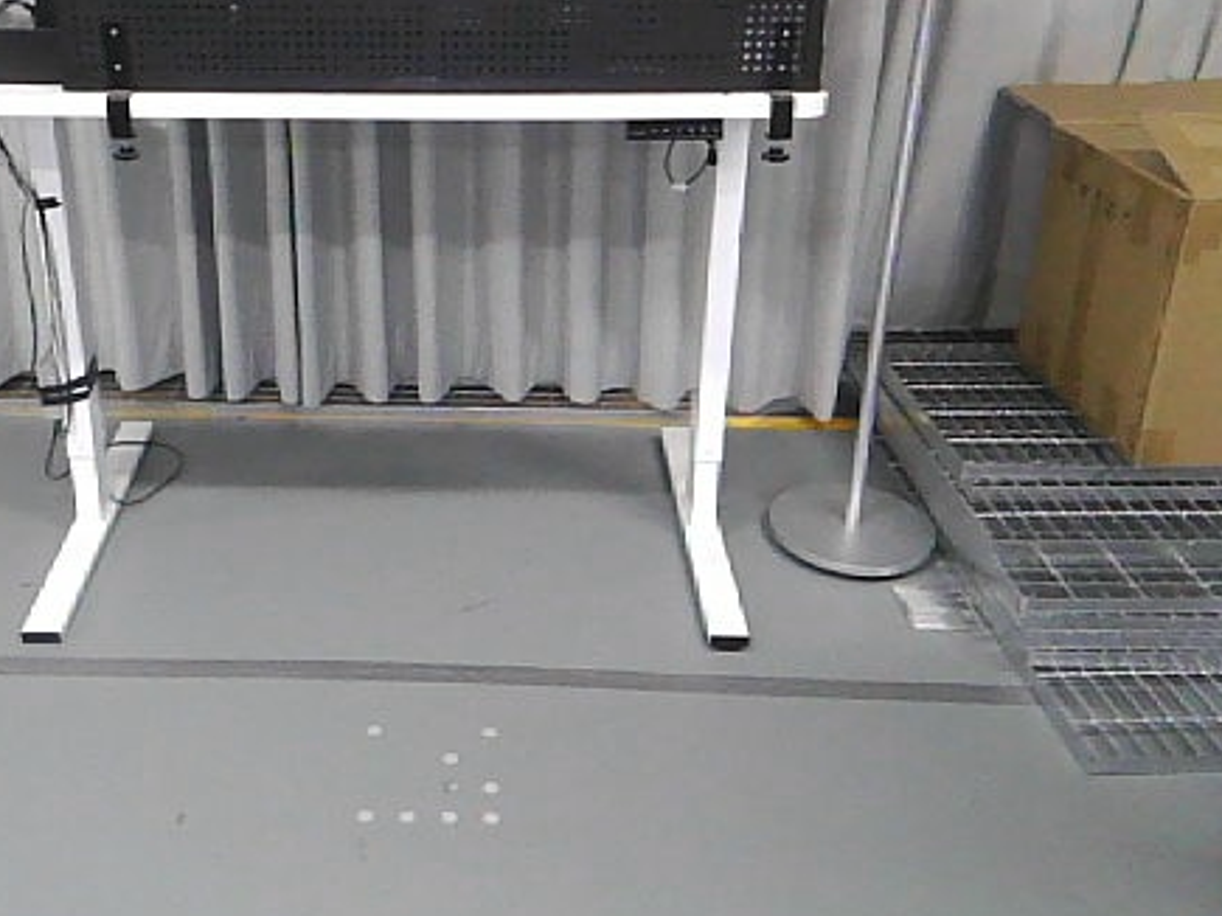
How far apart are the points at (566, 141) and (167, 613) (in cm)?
113.2
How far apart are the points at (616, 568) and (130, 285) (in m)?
1.103
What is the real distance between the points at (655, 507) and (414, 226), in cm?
70.4
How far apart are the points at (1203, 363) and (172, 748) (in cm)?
162.9
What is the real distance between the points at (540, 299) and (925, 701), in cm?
107.7
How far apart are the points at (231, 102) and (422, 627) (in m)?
0.868
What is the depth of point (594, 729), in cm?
197.4
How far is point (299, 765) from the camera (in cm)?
189.8
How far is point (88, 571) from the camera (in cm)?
229.3
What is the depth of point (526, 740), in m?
1.936
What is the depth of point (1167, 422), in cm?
213.7
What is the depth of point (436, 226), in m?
2.607
